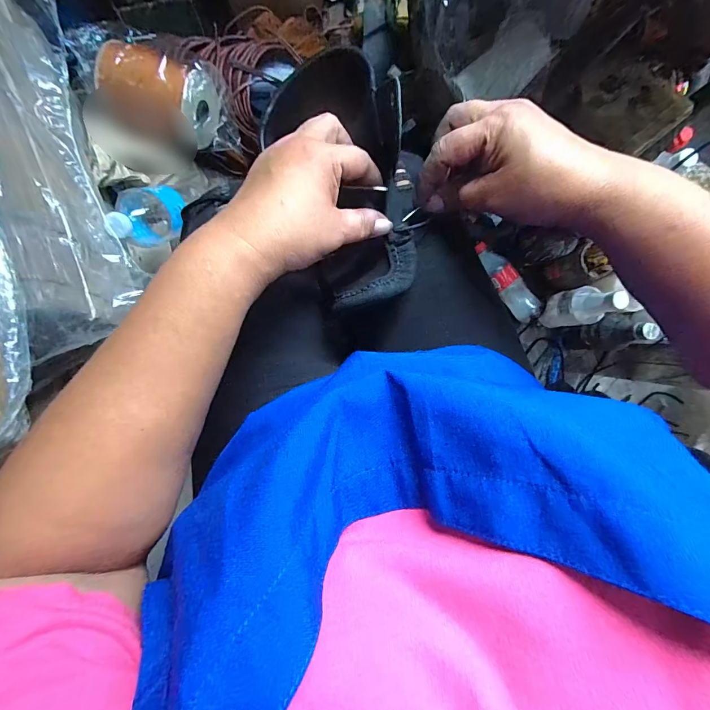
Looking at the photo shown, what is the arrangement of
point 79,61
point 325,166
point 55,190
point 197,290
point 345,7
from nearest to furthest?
point 197,290
point 325,166
point 55,190
point 79,61
point 345,7

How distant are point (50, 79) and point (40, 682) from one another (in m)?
0.554

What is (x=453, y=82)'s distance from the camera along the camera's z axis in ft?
1.362

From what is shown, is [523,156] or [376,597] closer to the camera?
[376,597]

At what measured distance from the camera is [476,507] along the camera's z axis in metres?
0.151

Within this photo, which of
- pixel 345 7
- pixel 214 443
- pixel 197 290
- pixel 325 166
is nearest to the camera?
pixel 197 290

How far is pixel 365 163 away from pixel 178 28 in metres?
0.666

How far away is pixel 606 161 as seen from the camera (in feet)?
0.732

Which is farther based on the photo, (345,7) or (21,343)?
(345,7)

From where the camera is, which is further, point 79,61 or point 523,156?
point 79,61

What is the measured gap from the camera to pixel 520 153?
22.4 cm

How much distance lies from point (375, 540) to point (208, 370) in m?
0.128

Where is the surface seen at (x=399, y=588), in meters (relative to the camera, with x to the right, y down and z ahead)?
(0.018, 0.093, 0.145)

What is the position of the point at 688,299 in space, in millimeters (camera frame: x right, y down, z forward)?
(198, -33, 216)

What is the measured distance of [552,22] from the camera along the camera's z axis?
39.2cm

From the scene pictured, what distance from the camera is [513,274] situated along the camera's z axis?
2.340ft

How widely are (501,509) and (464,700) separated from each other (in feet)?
0.204

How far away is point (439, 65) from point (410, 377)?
16.64 inches

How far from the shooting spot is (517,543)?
0.139 m

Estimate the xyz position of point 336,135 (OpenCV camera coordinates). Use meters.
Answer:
(-0.013, -0.152, 0.251)

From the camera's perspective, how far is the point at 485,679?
12.3cm

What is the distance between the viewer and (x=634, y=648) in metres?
0.114
